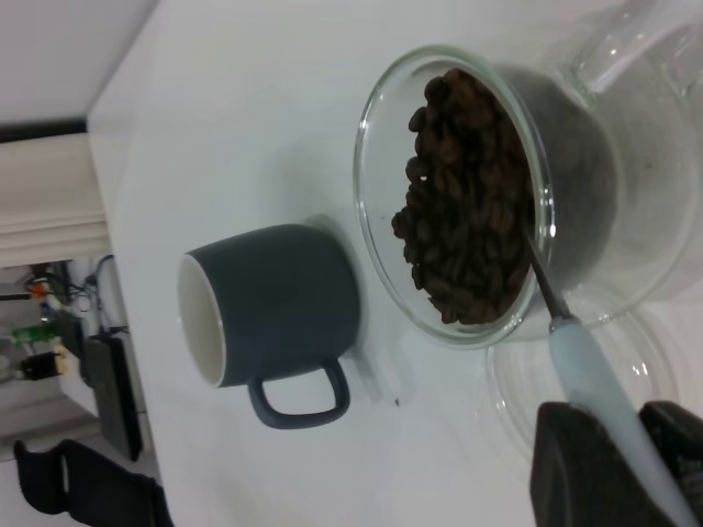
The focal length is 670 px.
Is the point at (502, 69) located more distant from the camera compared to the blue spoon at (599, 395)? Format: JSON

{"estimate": true}

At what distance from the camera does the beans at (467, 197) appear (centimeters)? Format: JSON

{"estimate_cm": 20.9}

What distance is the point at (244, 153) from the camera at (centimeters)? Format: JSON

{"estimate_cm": 50.3}

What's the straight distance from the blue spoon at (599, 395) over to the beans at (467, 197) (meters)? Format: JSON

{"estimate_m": 0.097}

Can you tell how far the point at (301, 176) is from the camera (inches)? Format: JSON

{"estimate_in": 17.1}

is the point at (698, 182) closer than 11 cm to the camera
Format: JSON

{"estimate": false}

